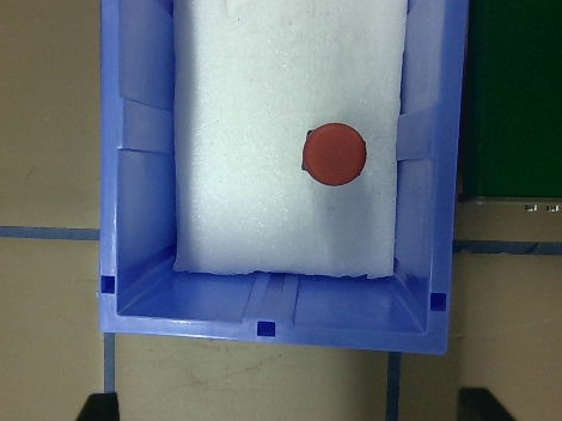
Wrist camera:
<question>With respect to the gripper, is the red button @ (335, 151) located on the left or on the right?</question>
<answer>right</answer>
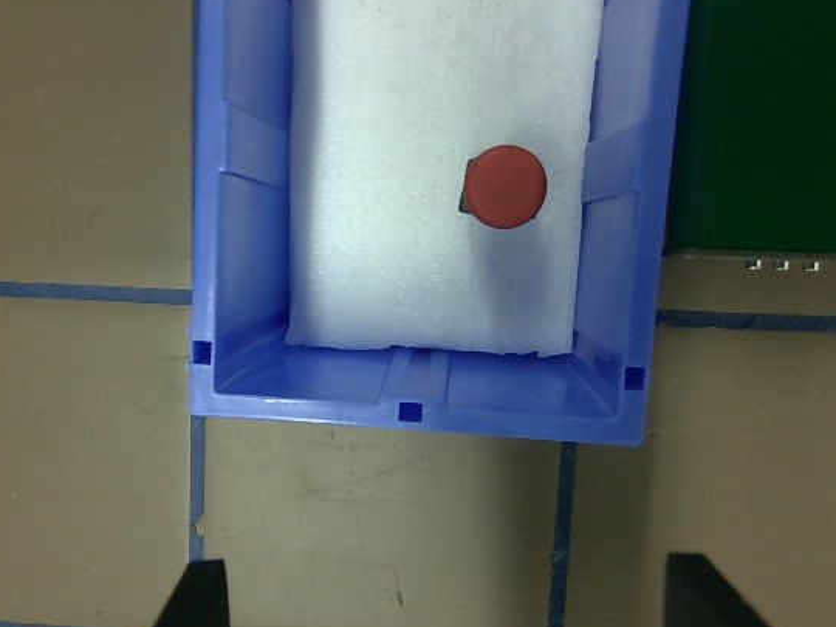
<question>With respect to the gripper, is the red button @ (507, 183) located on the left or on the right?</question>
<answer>right</answer>
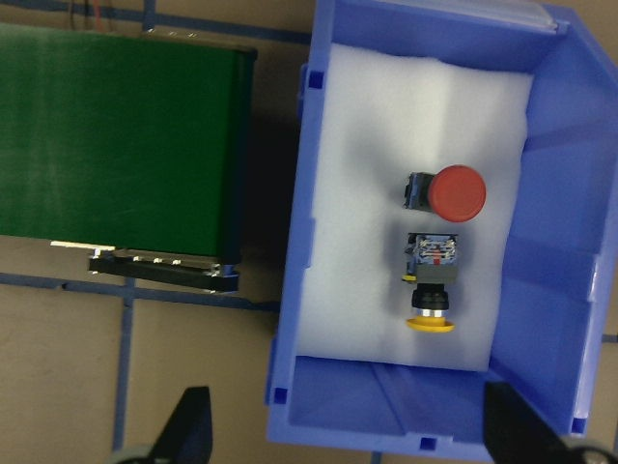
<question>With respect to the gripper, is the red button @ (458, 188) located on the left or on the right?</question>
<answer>right</answer>
